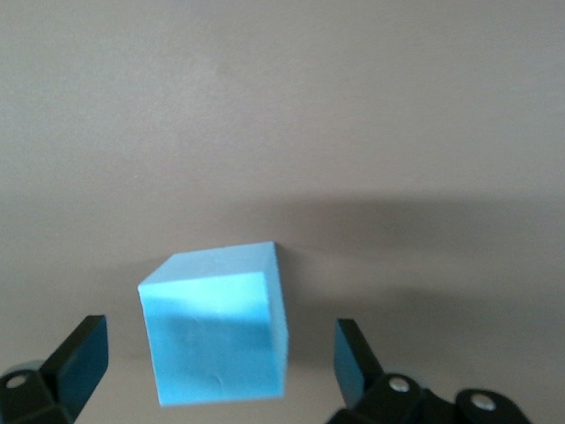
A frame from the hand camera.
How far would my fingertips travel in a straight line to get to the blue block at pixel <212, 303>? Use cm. 1.5
